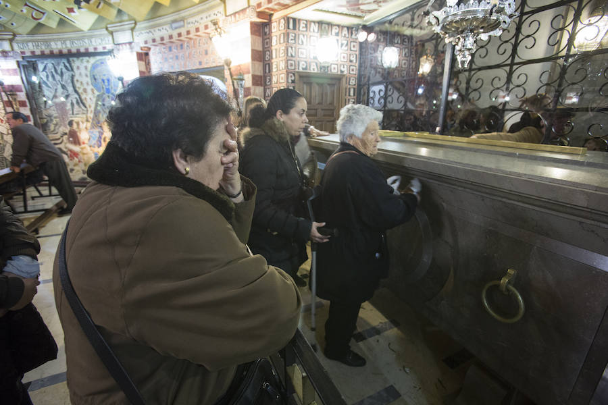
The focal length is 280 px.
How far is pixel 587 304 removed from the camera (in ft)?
4.15

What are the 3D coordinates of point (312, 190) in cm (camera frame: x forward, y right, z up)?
(236, 7, 10)

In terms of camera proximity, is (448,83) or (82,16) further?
(82,16)

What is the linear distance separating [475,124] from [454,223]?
11.2ft

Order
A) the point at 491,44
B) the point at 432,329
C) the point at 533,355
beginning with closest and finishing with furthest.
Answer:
the point at 533,355 < the point at 432,329 < the point at 491,44

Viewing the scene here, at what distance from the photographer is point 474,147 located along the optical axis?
2.33 m

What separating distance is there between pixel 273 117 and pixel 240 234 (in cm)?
128

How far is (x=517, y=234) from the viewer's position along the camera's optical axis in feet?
4.95

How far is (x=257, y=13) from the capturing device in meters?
5.36

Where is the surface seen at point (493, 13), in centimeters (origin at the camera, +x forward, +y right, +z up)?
(228, 156, 156)

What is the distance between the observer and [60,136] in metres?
8.91

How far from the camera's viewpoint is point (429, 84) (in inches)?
213

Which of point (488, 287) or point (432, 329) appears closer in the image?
point (488, 287)

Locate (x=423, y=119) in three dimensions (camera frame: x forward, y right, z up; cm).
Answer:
(555, 240, 167)

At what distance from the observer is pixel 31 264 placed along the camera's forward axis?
1559 mm

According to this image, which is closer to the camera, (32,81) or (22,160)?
(22,160)

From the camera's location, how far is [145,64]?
7910mm

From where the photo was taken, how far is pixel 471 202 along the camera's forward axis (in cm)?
172

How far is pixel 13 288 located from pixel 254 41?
5.90 metres

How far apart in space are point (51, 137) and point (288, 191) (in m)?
10.6

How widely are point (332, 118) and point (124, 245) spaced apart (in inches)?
255

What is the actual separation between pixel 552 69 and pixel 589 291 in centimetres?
667

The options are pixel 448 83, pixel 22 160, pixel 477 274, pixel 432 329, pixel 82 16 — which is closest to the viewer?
pixel 477 274
